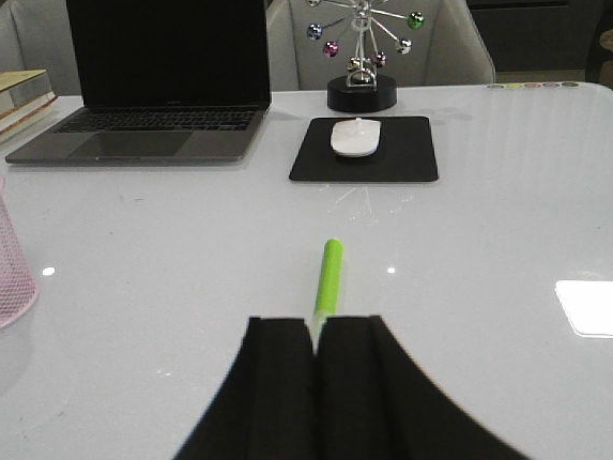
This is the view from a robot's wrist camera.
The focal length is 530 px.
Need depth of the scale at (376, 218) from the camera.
This image doesn't seem to have a scale in it.
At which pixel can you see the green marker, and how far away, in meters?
(331, 278), 0.399 metres
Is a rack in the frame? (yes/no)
No.
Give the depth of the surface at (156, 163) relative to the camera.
The scene depth at the surface at (156, 163) is 0.639 metres.
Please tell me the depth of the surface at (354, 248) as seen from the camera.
In this image, the depth of the surface at (354, 248) is roughly 0.456 metres.
